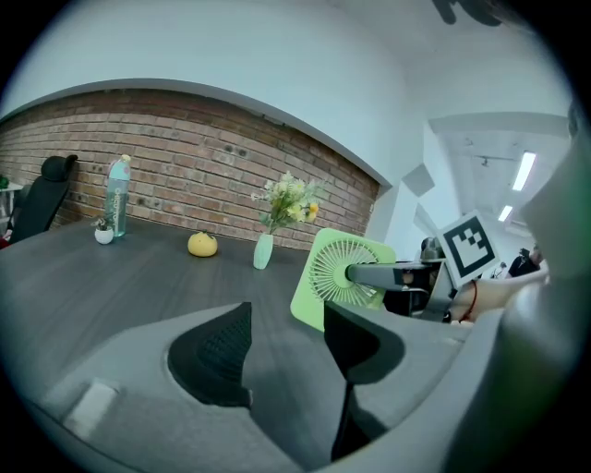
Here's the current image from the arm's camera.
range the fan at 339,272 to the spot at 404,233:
49.2 in
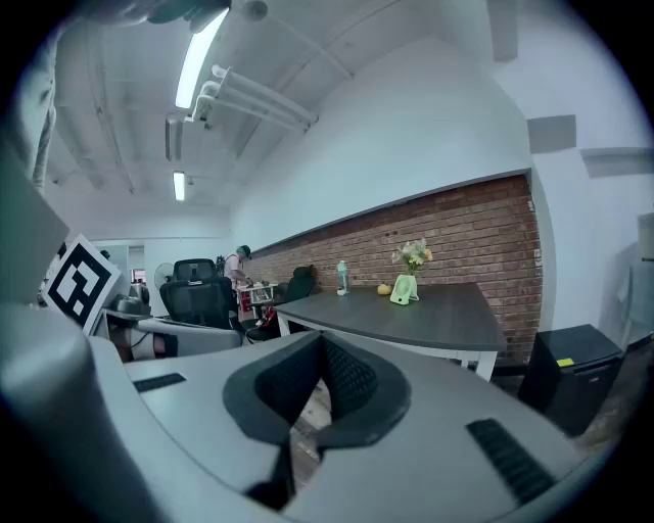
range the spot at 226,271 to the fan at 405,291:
96.7 in
